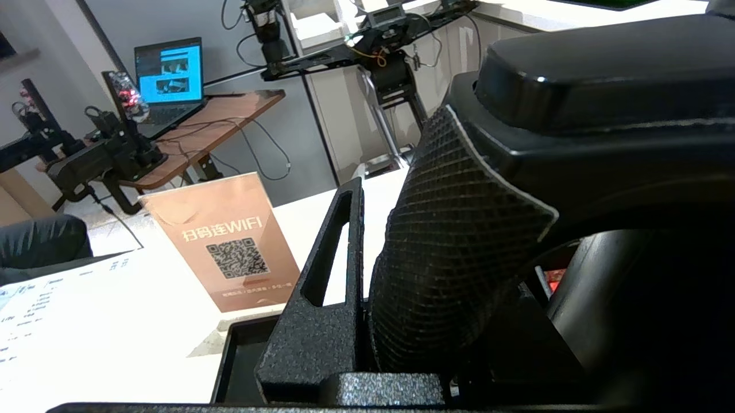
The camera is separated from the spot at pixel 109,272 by 51.2 cm.
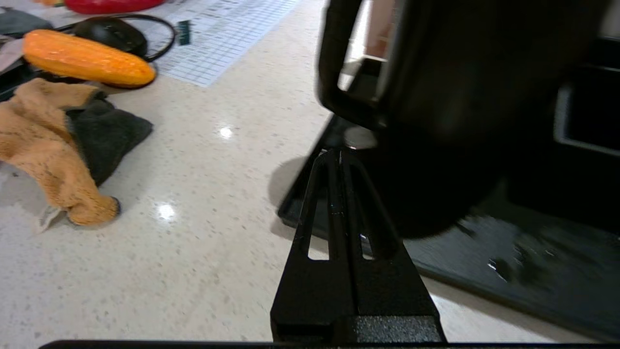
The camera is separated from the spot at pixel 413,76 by 22.9 cm.
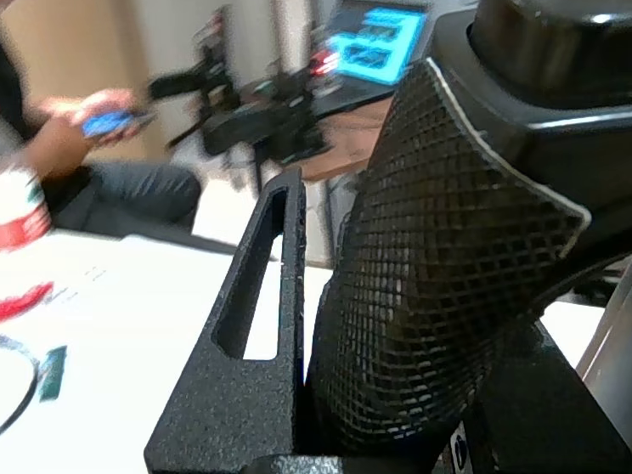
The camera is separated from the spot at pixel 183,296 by 56.5 cm.
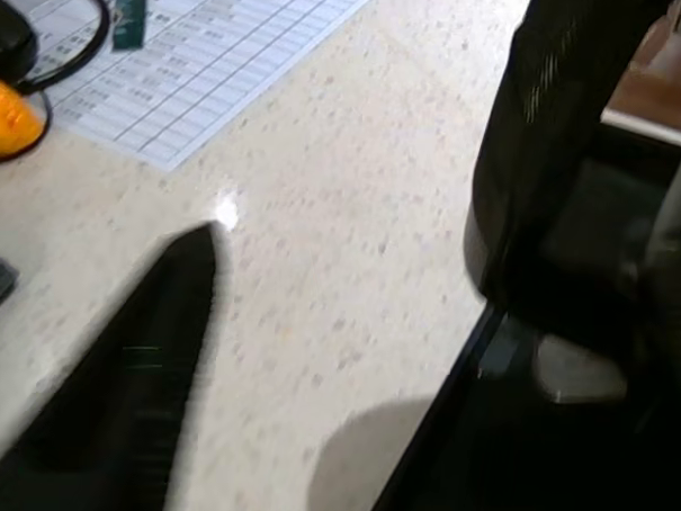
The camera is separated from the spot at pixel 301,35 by 42.5 cm.
